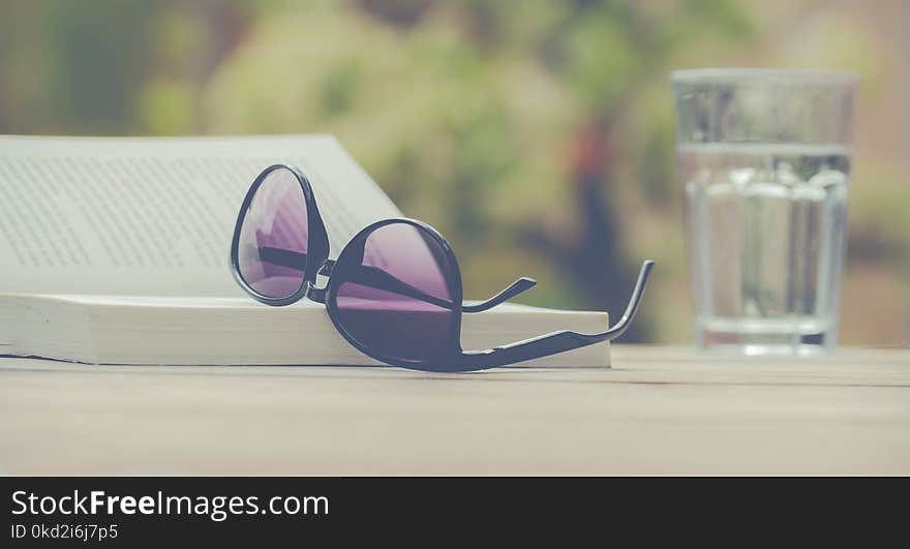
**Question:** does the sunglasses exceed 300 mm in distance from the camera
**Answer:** yes

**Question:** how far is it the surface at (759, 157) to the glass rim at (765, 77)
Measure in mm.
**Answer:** 45 mm

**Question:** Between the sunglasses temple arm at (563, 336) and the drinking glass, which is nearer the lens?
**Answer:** the sunglasses temple arm

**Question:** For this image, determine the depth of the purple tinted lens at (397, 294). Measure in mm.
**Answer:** 719 mm

